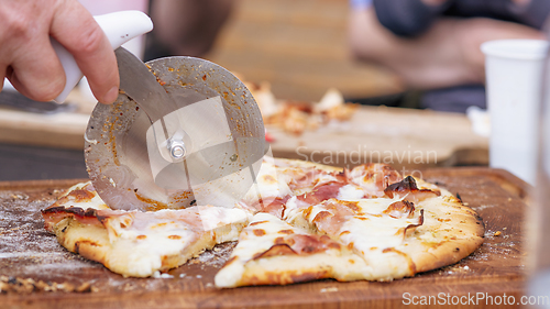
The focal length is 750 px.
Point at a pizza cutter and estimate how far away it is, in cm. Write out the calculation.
Position in the image: (175, 135)
Endpoints: (85, 149), (263, 124)
Apparent size = sqrt((263 - 85)^2 + (149 - 124)^2) = 180 px
True size ≈ 10.5 cm
Depth = focal length * true size / apparent size = 750 * 10.5 / 180 = 43.8 cm
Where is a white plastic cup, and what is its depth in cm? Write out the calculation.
Position in the image: (514, 102)
Endpoints: (514, 40), (514, 174)
Apparent size = 174 - 40 = 134 px
True size ≈ 10.4 cm
Depth = focal length * true size / apparent size = 750 * 10.4 / 134 = 58.2 cm
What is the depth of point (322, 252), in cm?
39.2
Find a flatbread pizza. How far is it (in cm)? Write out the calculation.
Position in the image: (284, 227)
Endpoints: (50, 230), (482, 223)
Apparent size = sqrt((482 - 50)^2 + (230 - 223)^2) = 432 px
True size ≈ 23.9 cm
Depth = focal length * true size / apparent size = 750 * 23.9 / 432 = 41.5 cm
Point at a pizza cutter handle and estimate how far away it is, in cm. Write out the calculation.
Position in the image: (116, 36)
Endpoints: (55, 98), (142, 12)
Apparent size = sqrt((142 - 55)^2 + (98 - 12)^2) = 122 px
True size ≈ 6.3 cm
Depth = focal length * true size / apparent size = 750 * 6.3 / 122 = 38.7 cm
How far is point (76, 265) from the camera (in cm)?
39.5
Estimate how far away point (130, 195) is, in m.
0.441
